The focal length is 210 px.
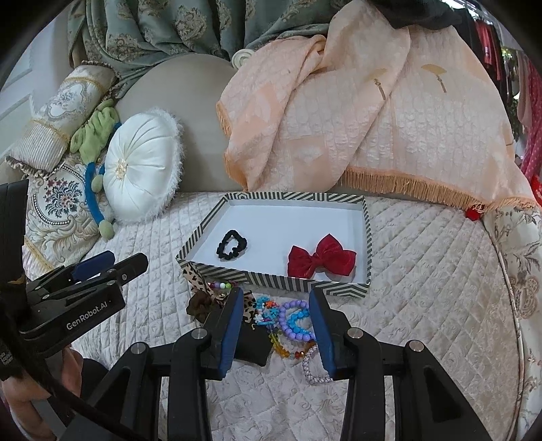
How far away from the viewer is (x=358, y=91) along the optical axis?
0.342 meters

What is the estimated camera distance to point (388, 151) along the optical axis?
36.8cm

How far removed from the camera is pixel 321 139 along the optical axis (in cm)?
41.2

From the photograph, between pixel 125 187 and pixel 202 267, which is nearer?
pixel 202 267

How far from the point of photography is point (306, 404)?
187mm

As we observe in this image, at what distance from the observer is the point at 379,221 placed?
1.288 feet

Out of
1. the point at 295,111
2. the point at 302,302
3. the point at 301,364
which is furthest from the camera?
the point at 295,111

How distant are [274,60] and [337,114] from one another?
0.742 ft

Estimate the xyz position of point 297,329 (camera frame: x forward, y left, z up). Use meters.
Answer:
(0.252, -0.032, -0.114)

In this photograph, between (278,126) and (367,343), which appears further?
(278,126)

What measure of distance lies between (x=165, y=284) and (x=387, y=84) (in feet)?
2.037

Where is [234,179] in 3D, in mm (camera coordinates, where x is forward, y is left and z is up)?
(541, 102, 164)

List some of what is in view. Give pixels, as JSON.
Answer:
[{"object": "pearly bead bracelet", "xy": [313, 368]}]

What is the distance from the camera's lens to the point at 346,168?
420mm

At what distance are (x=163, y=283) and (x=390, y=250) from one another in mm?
437

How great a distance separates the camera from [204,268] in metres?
0.342

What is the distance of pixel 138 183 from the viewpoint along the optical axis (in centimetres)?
51.0

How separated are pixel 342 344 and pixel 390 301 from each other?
0.814 feet
